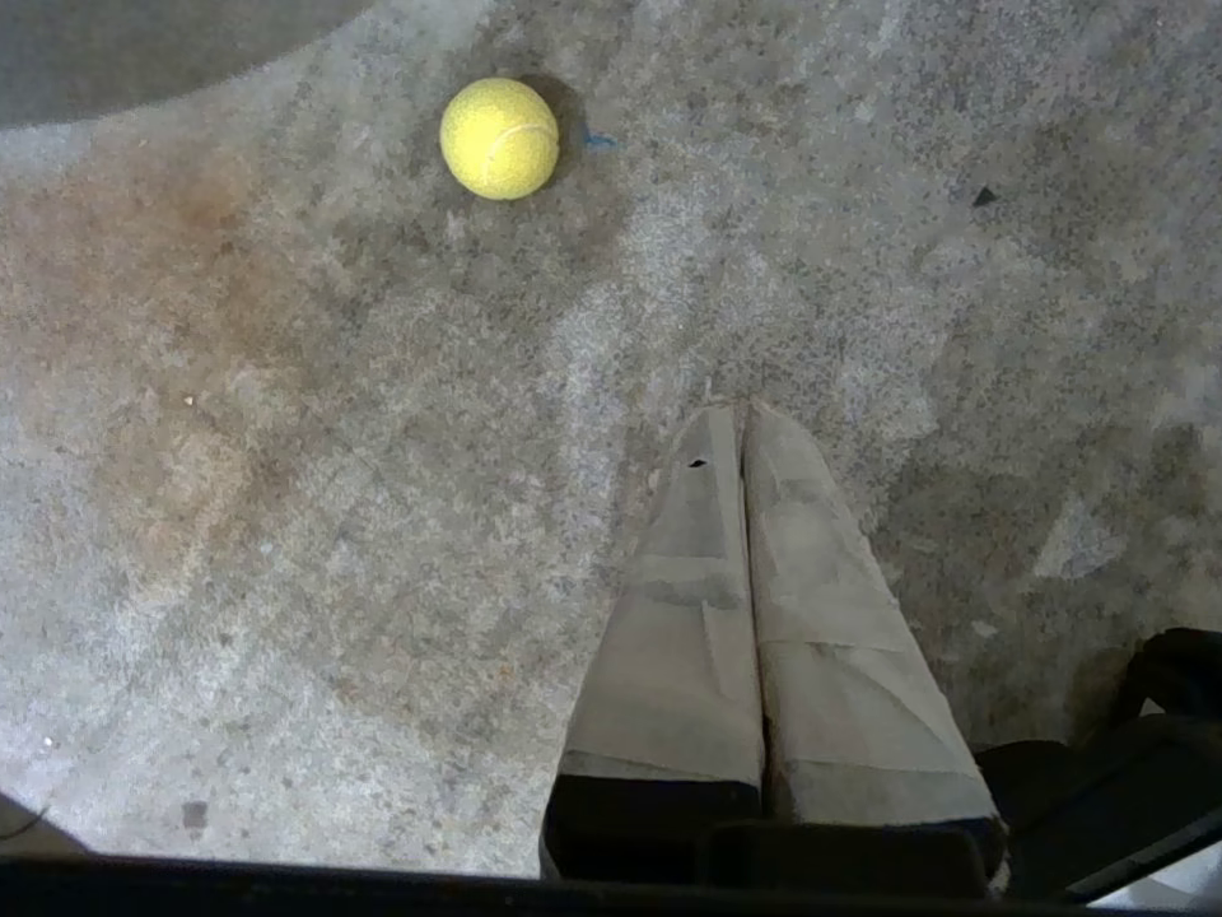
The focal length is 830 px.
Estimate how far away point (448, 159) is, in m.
0.466
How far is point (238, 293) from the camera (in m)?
0.526
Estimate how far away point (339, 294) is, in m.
0.525
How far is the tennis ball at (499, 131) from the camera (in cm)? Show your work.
Physical size ≈ 6.3 cm
Opposite edges: (499, 79), (499, 199)
Size in the image = 199 - 79 = 120 px
Distance from the camera = focal length · physical size / size in the image = 830 · 6.3 / 120 = 43.6 cm
